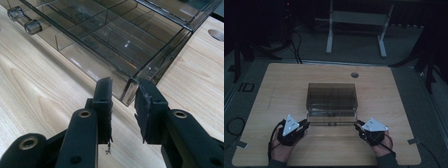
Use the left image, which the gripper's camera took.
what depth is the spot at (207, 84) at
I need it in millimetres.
approximately 250 millimetres
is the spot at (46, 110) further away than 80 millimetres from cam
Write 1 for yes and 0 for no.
1
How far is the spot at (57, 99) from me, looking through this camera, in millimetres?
approximately 181 millimetres
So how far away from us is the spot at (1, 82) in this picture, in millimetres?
approximately 179 millimetres
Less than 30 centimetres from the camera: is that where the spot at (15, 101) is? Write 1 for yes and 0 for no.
1
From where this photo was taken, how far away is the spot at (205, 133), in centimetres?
approximately 6.0 centimetres
